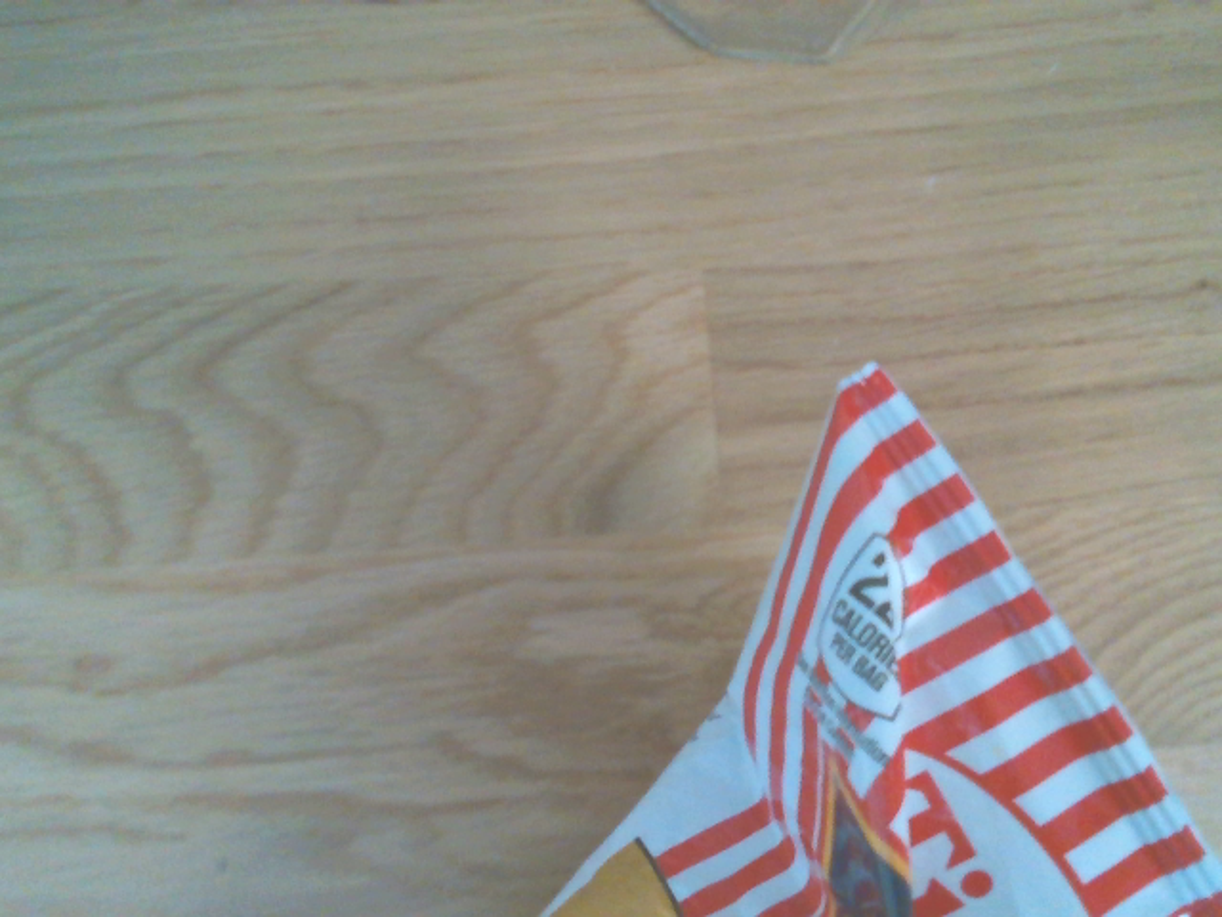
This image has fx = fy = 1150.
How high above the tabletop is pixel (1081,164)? 0.0 cm
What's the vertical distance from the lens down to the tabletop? 21.8 cm
